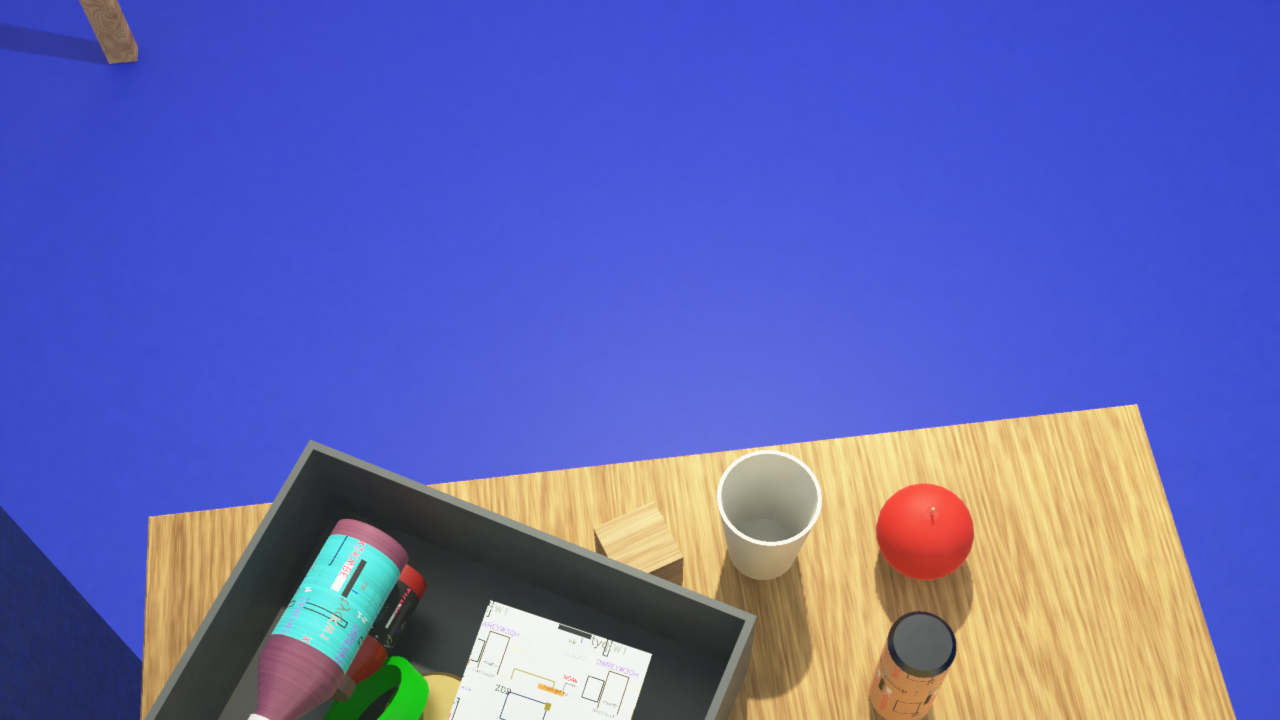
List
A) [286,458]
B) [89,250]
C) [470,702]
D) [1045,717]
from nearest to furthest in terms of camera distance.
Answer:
[470,702], [1045,717], [286,458], [89,250]

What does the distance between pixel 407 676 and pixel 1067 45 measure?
195.3 centimetres

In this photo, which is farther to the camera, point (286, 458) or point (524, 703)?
point (286, 458)

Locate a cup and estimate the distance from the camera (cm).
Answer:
[767, 511], 137.1 cm

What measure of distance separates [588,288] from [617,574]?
4.247 ft

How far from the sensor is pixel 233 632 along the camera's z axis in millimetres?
1267

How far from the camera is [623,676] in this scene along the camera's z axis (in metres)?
1.202

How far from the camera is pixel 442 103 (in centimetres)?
269.7

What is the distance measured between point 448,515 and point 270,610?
0.593 feet

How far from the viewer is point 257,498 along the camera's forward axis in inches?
91.72

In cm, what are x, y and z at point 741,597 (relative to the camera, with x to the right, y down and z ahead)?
(8.8, 20.7, 134.9)

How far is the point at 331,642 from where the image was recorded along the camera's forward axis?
118.3 centimetres

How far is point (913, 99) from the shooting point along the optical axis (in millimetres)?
2686

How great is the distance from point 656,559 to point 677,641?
76mm

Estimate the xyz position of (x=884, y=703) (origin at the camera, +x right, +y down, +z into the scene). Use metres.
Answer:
(0.199, 0.280, 1.262)

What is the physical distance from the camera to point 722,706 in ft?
3.946

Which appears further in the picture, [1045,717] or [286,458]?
[286,458]

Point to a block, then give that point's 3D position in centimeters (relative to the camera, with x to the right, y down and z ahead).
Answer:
(641,543), at (0.1, 15.6, 131.4)

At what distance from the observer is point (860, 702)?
1302 mm
